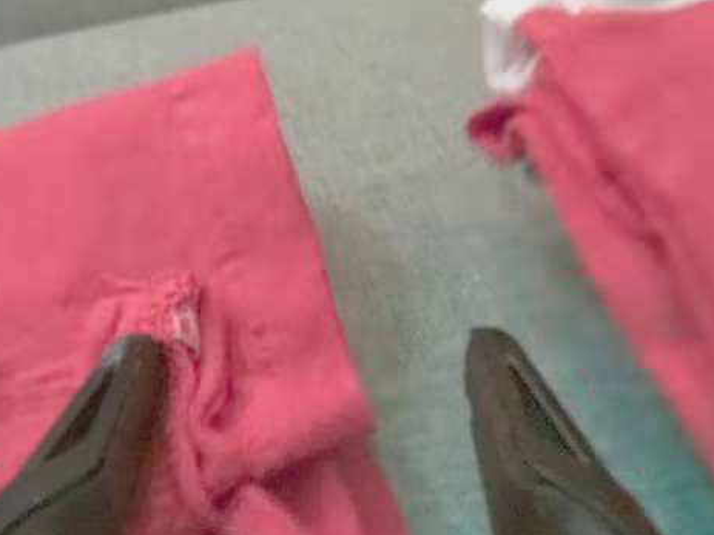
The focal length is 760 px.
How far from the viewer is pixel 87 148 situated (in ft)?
0.392

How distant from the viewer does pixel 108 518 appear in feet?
0.271

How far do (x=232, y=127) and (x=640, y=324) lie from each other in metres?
0.068

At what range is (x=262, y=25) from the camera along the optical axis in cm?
22.5

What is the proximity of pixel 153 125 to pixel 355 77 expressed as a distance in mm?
81

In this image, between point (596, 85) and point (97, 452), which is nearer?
point (97, 452)

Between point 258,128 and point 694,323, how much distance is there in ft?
0.230

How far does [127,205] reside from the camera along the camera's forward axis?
11.5 centimetres

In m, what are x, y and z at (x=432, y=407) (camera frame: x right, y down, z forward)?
(0.011, 0.022, 0.118)

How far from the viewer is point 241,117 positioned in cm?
12.4

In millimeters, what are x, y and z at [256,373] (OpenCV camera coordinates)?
(-14, 15, 104)

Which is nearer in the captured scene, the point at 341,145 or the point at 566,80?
the point at 566,80

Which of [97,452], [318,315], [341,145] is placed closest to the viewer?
[97,452]

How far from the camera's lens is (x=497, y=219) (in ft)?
0.487

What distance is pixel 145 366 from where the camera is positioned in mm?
99

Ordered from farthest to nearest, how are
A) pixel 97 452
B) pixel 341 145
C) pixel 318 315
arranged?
pixel 341 145
pixel 318 315
pixel 97 452

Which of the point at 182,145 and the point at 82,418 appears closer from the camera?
the point at 82,418

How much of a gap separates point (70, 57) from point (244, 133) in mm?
123

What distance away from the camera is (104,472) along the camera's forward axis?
82 millimetres

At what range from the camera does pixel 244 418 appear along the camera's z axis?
0.329ft

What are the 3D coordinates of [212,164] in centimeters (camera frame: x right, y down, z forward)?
(-2.3, -1.6, 11.9)

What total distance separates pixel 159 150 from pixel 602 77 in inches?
2.67

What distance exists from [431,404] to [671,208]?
45 mm
